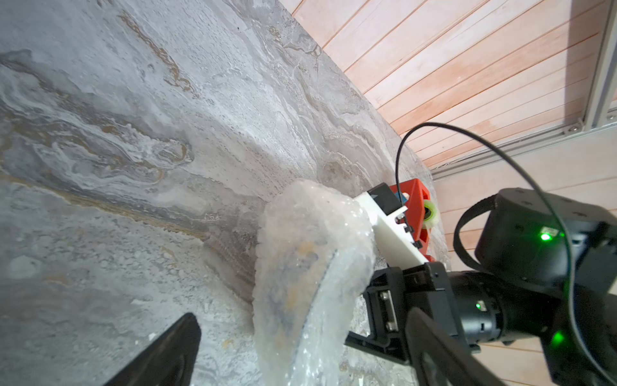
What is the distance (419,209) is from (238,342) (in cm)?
32.3

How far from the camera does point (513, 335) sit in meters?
0.16

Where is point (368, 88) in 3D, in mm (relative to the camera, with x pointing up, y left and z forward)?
(228, -146, 484)

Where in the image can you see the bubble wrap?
[314,234]

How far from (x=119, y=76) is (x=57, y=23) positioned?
0.04 m

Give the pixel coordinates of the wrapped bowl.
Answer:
(294,287)

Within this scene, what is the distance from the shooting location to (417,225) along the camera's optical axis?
0.35 meters

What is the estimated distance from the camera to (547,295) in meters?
0.14

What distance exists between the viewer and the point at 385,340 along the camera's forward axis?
0.16 m

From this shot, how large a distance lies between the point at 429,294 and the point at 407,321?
0.07m

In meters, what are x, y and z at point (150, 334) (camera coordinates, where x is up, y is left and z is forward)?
(-0.078, 0.093, 0.132)

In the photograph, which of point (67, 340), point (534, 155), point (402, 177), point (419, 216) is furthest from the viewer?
point (534, 155)

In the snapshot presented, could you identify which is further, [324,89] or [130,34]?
[324,89]

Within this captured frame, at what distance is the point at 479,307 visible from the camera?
0.524ft

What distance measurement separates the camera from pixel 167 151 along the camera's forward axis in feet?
0.54

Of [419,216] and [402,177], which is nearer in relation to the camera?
[419,216]

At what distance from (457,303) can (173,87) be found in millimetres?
273

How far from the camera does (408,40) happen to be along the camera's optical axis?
0.40m

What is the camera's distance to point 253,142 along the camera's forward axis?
0.23 m
